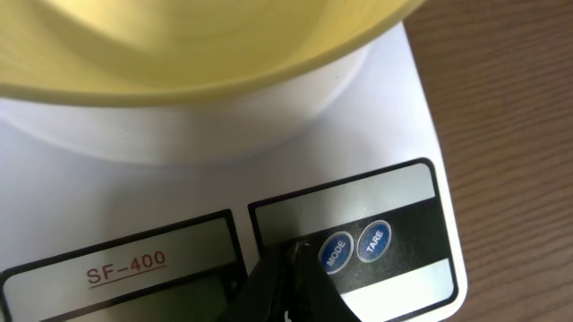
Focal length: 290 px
What's the depth to the MODE button at pixel (336, 252) (cm)?
Answer: Around 9.9 cm
how big is the TARE button at pixel (374, 241) lengthwise
I need it in cm.
Answer: Around 1.6 cm
So how far away from us is the TARE button at pixel (374, 241) in this picture (cm)?
Answer: Around 10.2 cm
